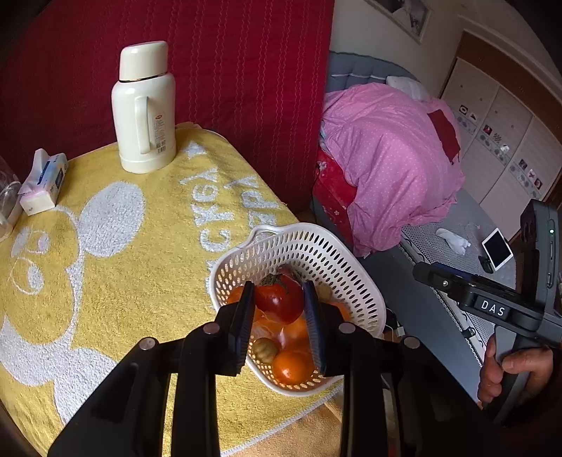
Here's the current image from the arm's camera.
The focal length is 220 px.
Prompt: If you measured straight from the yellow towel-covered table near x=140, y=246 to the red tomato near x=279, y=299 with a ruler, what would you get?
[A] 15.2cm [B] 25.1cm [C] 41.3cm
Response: B

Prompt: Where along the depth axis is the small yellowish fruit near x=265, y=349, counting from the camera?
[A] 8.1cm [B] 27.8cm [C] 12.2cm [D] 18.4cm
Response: D

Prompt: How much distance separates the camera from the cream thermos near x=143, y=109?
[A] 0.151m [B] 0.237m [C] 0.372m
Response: B

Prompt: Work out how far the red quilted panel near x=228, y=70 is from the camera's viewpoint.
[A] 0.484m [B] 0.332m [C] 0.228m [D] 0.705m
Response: D

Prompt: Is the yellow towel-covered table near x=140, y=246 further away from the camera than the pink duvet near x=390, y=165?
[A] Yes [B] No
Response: B

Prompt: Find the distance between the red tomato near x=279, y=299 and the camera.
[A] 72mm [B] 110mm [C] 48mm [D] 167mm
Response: B

